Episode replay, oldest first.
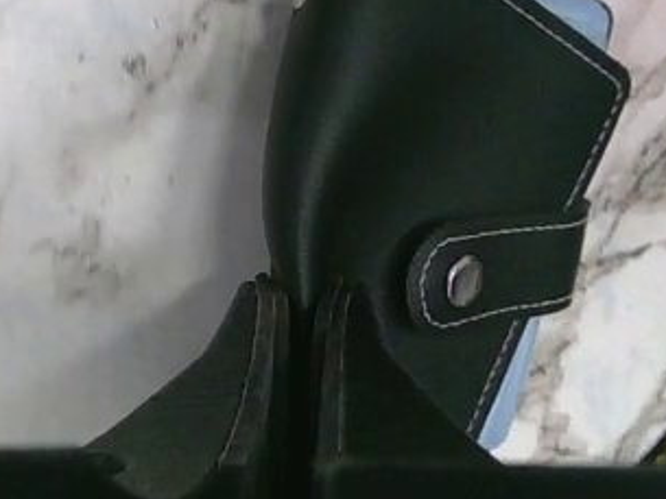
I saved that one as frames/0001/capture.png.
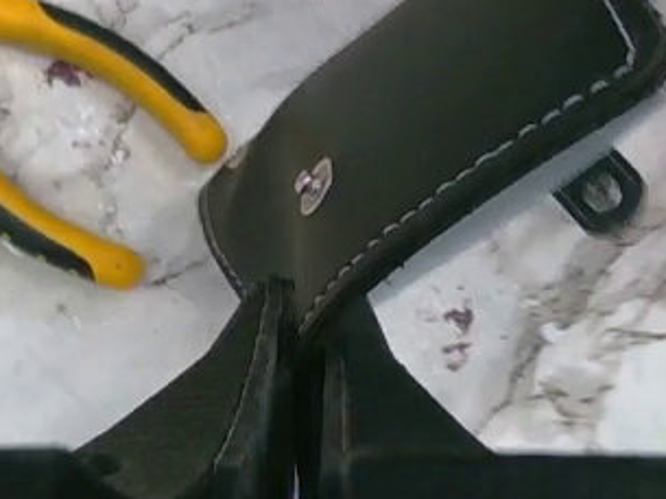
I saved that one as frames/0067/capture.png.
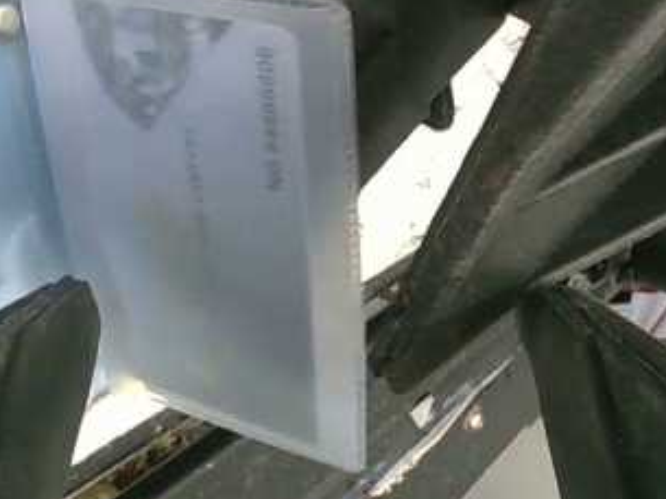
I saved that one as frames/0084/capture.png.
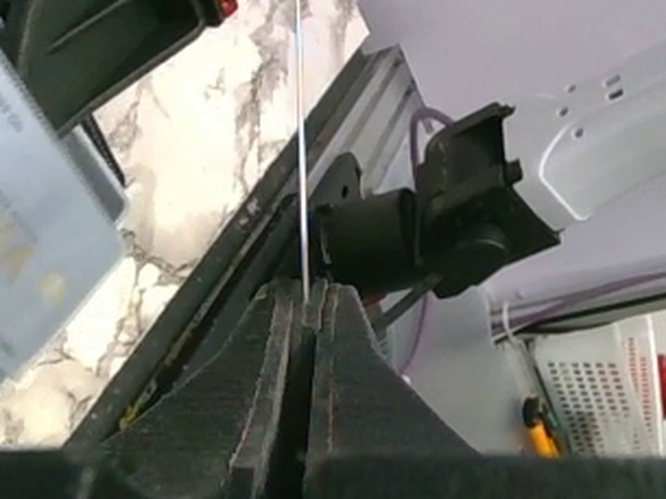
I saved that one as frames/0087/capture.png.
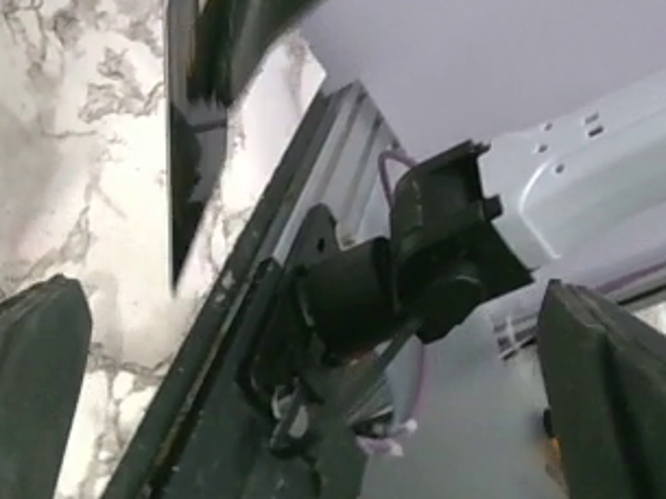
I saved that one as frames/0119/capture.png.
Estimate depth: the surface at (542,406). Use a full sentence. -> Along the camera's viewing axis, the surface at (542,406) is 90.3 centimeters out.
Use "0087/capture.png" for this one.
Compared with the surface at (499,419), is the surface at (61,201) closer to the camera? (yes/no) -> yes
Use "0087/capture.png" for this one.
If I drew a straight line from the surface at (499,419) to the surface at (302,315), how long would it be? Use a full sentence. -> The 3D distance between the surface at (499,419) and the surface at (302,315) comes to 71.8 centimeters.
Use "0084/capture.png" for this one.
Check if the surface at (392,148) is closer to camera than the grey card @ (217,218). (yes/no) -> no
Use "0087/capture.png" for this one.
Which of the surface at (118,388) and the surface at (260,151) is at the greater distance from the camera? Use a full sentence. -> Ranking the surface at (118,388) and the surface at (260,151) by depth, the farther comes out as the surface at (260,151).
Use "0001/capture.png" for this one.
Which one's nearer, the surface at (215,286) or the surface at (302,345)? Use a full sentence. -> Weighing the surface at (215,286) against the surface at (302,345) for camera distance, the nearer is the surface at (302,345).
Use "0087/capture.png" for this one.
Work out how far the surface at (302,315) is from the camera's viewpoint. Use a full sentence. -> The surface at (302,315) has a depth from the camera of 12.5 centimeters.
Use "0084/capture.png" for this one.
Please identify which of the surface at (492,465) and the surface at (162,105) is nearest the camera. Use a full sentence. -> In the comparison between the surface at (492,465) and the surface at (162,105), the closer to the camera is the surface at (162,105).
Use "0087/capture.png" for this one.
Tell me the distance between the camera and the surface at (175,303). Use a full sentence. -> The depth of the surface at (175,303) is 40.5 centimeters.
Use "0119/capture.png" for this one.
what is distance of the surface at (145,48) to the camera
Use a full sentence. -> The z-distance from the camera to the surface at (145,48) is 50.5 centimeters.
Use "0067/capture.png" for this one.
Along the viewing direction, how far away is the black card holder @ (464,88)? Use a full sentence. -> Measured from the camera, the black card holder @ (464,88) is 11.7 centimeters away.
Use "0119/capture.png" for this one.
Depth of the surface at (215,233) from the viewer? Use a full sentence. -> Relative to the camera, the surface at (215,233) sits at a depth of 49.7 centimeters.
